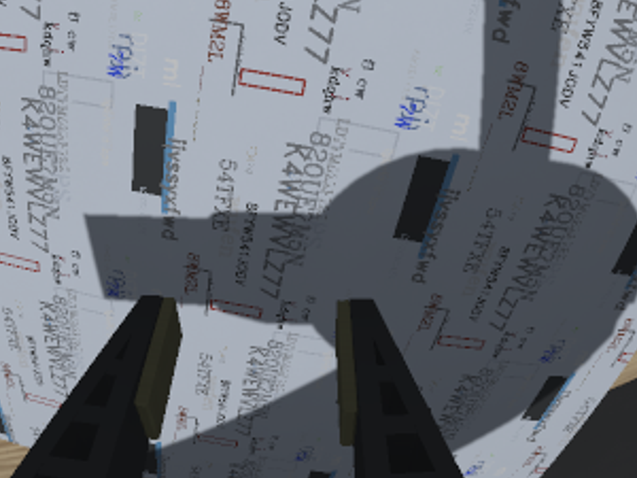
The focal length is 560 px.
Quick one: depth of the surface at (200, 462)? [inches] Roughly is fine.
7
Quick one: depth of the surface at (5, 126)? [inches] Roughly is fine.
4
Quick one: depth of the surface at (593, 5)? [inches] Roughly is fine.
4
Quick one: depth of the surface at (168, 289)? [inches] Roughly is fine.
5
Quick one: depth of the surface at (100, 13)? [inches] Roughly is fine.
4
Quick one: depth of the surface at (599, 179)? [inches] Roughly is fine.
5
